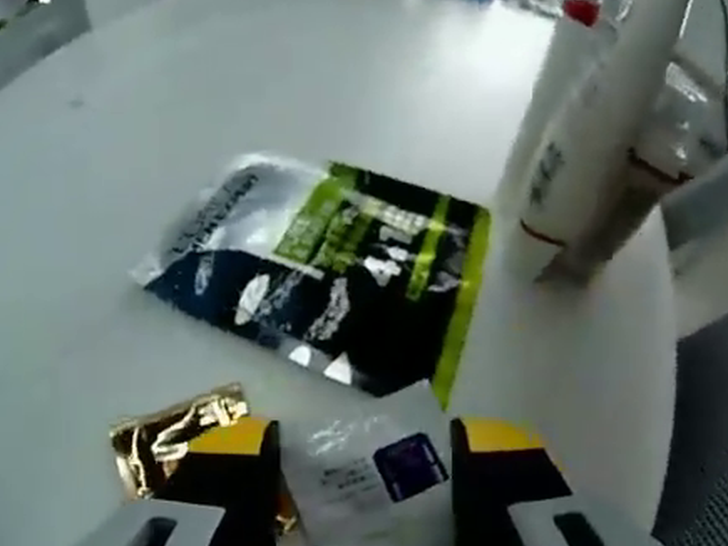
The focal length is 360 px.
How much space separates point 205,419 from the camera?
0.120 meters

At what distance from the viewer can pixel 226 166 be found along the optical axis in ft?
0.665

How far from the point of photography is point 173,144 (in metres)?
0.216

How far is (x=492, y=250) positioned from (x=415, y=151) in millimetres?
87

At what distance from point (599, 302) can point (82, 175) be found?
1.161 ft

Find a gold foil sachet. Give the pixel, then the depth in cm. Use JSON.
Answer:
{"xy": [171, 437], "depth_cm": 11.4}

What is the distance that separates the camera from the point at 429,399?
131 mm

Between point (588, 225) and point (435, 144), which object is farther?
point (435, 144)

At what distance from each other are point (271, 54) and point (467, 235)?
29.3 centimetres

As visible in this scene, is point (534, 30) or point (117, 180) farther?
point (534, 30)

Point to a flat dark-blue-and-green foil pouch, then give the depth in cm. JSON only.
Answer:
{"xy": [327, 268], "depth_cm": 16.0}

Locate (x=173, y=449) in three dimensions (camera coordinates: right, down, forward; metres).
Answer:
(-0.073, 0.069, 0.111)

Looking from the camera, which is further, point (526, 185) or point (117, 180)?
point (117, 180)

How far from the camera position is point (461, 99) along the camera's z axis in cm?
27.5

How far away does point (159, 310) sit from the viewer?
145mm

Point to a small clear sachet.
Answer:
(369, 486)

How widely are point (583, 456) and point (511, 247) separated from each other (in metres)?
0.107

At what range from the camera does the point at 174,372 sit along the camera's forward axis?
130 millimetres

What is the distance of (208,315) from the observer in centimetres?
14.4

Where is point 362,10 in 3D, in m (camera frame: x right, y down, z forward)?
(0.001, -0.415, 0.453)

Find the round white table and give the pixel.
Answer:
(34, 243)
